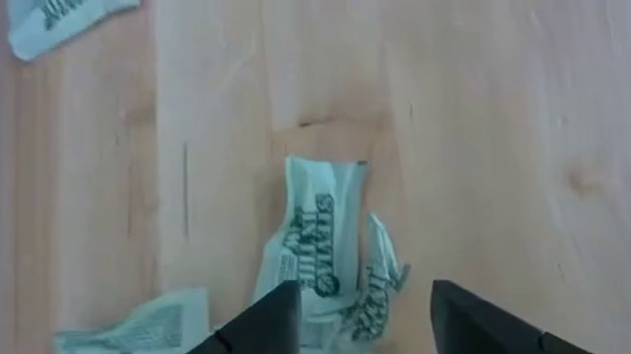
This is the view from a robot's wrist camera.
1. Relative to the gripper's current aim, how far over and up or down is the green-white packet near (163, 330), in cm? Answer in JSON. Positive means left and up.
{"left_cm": 6.8, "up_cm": -2.5}
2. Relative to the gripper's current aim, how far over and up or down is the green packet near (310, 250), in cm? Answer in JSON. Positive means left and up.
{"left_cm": 1.9, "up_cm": 0.1}
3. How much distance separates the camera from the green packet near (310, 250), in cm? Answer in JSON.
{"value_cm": 13.7}
